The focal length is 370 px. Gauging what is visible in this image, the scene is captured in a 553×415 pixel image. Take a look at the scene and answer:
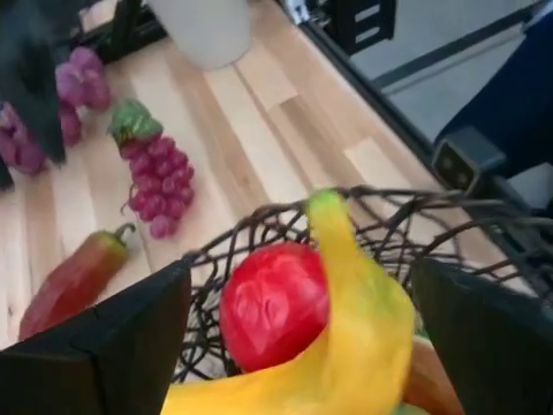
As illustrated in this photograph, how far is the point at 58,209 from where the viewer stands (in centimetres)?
41.7

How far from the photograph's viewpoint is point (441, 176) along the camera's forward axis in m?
0.327

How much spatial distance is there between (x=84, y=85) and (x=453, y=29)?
5.625ft

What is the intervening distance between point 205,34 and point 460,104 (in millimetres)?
1290

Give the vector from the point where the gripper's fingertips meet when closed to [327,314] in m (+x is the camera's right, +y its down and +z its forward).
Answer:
(0.019, 0.034, 0.081)

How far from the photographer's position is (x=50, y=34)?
9.33 inches

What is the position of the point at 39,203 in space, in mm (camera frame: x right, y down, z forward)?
(-277, -5, 427)

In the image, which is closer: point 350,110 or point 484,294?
point 484,294

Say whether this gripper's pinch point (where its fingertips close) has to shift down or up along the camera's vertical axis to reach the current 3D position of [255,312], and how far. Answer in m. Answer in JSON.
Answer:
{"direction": "down", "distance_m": 0.035}

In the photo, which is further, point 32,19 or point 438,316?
point 32,19

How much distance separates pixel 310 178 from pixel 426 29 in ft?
5.433

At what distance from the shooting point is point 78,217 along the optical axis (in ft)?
1.328

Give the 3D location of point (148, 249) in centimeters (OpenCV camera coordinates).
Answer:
(-12.7, 4.2, 36.6)

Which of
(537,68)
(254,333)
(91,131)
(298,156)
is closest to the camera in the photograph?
(254,333)

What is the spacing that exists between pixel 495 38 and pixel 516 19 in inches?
5.78

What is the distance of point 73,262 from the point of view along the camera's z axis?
0.340 metres

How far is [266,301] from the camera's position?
0.195m

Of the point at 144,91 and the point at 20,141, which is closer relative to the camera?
the point at 20,141

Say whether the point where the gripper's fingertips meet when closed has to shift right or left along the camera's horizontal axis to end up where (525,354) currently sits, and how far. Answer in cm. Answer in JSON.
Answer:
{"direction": "right", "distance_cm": 3.7}

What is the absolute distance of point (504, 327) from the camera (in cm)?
7.1

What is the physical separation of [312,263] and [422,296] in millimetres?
107

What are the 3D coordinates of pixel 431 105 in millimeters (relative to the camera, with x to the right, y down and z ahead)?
(602, -396, 1466)

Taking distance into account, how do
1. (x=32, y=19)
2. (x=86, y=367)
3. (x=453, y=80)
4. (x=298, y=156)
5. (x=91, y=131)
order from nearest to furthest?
1. (x=86, y=367)
2. (x=32, y=19)
3. (x=298, y=156)
4. (x=91, y=131)
5. (x=453, y=80)

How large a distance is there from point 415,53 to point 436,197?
5.377ft

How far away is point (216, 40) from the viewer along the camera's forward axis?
450 millimetres

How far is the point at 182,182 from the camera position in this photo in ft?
1.217

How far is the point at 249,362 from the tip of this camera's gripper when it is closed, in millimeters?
105
